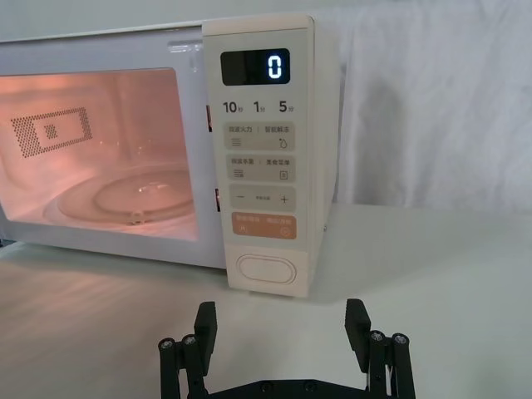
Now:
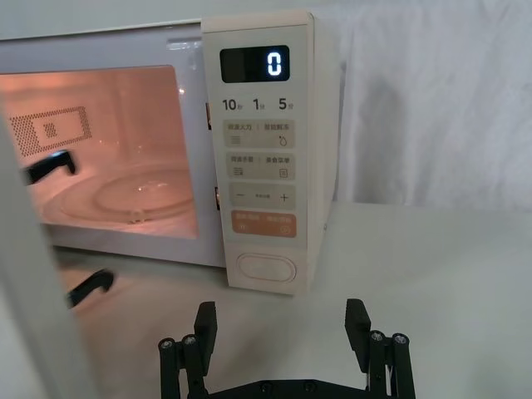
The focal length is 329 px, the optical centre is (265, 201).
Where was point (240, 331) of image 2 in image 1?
[240, 332]
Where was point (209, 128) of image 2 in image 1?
[210, 130]
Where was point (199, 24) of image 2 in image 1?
[200, 27]
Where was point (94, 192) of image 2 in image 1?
[94, 193]
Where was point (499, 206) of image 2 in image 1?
[498, 208]
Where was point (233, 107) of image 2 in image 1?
[233, 110]
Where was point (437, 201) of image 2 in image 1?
[437, 203]
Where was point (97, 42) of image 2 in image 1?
[99, 45]
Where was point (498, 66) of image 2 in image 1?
[497, 68]
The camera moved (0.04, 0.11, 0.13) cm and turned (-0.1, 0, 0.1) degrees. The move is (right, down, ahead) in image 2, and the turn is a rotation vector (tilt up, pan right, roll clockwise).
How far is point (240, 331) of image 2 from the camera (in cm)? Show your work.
Same point in image 1: (240, 332)
Lens distortion: small
Without the rotation = (240, 332) rotated by (0.1, 0, -0.1) degrees = (240, 331)
Parallax in x = 240 - 240 = 0 px, too small to triangulate
Estimated depth ≈ 29.3 cm
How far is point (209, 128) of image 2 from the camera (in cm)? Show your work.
Same point in image 1: (210, 130)
Lens distortion: small
Without the rotation = (210, 130) rotated by (0.1, 0, -0.1) degrees = (210, 129)
Parallax in x = 210 - 209 = 1 px, too small to triangulate
Estimated depth ≈ 27.1 cm
